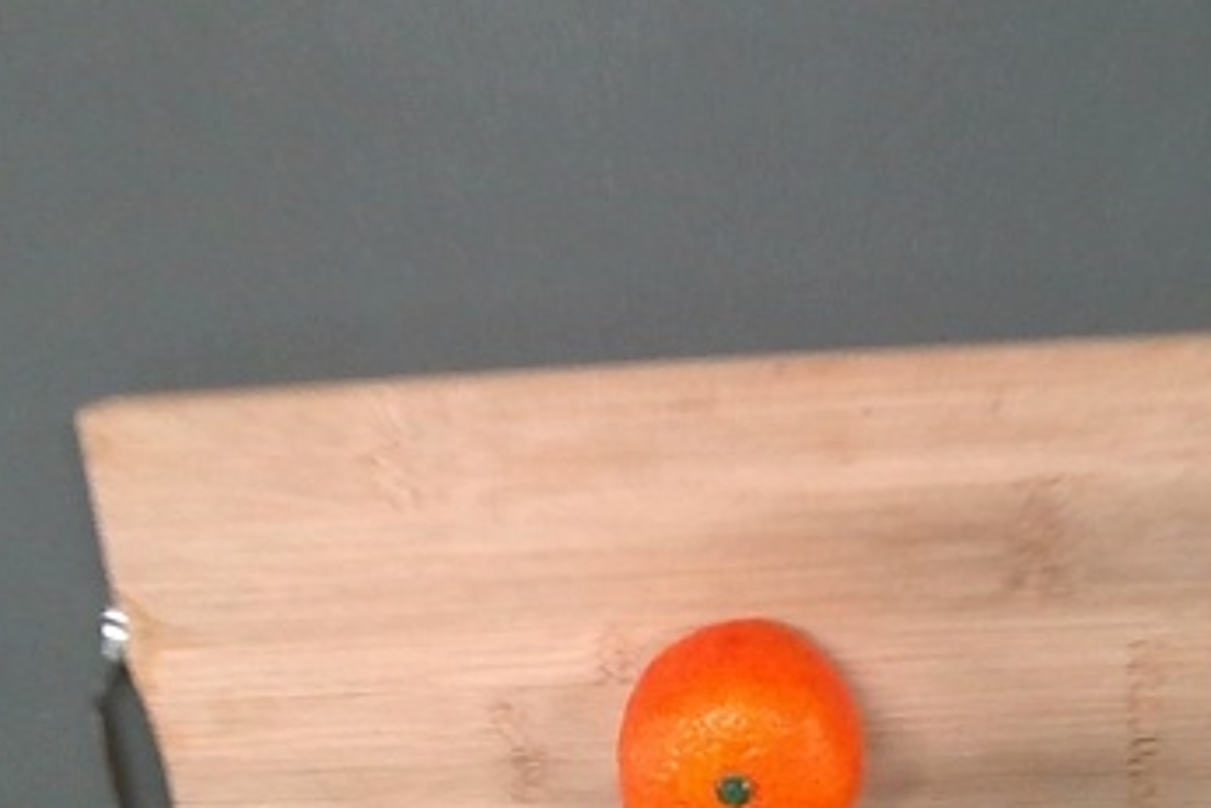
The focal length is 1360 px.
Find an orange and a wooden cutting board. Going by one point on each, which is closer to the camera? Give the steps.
Orange: pixel (736, 736), depth ≈ 35.1 cm
Wooden cutting board: pixel (393, 592), depth ≈ 40.4 cm
Comparison: 35.1 < 40.4
Closer to the camera: orange
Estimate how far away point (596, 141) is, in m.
0.372
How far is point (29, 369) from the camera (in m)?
0.403
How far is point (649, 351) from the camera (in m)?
0.389
